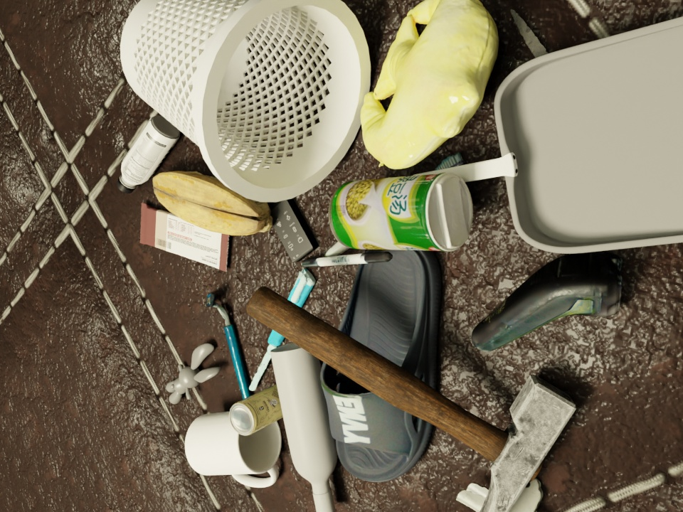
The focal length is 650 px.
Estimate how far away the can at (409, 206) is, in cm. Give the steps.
Opposite edges: (328, 213), (473, 212)
True span across the line of sight ≈ 13.1 cm
Span in pixels = √((473 - 328)² + (213 - 212)²) = 145 px
Distance = focal length × true span / span in pixels = 650 × 13.1 / 145 = 58.7 cm
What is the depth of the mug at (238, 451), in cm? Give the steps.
Opposite edges: (184, 448), (281, 448)
True span across the line of sight ≈ 11.8 cm
Span in pixels = 281 - 184 = 97 px
Distance = focal length × true span / span in pixels = 650 × 11.8 / 97 = 79.1 cm
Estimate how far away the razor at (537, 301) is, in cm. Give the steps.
Opposite edges: (472, 330), (621, 286)
True span across the line of sight ≈ 13.5 cm
Span in pixels = √((621 - 472)² + (330 - 286)²) = 155 px
Distance = focal length × true span / span in pixels = 650 × 13.5 / 155 = 56.6 cm
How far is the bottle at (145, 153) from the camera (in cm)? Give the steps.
Opposite edges: (169, 122), (120, 189)
True span across the line of sight ≈ 10.6 cm
Span in pixels = √((169 - 120)² + (189 - 122)²) = 83 px
Distance = focal length × true span / span in pixels = 650 × 10.6 / 83 = 83.0 cm
